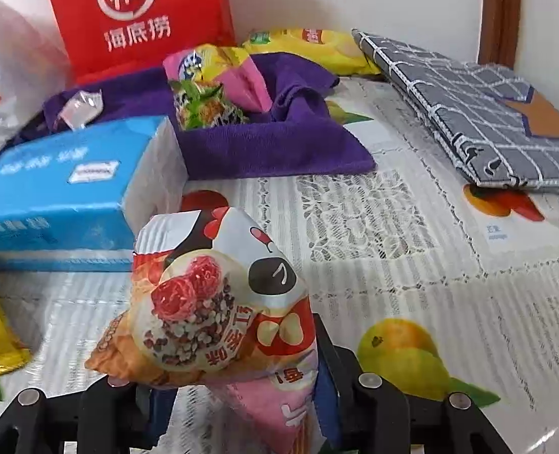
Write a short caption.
A gripper holds a colourful packet above a cluttered table.
Which lies at a shorter distance from the camera: pixel (473, 143) or the puffy cartoon-print snack bag at (218, 302)? Format: JSON
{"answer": "puffy cartoon-print snack bag at (218, 302)"}
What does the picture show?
A black gripper holds a red and white printed packet over a table with a blue box, a folded purple cloth, colourful wrappers and a grey patterned cloth.
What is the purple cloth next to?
The purple cloth is next to a blue and white box.
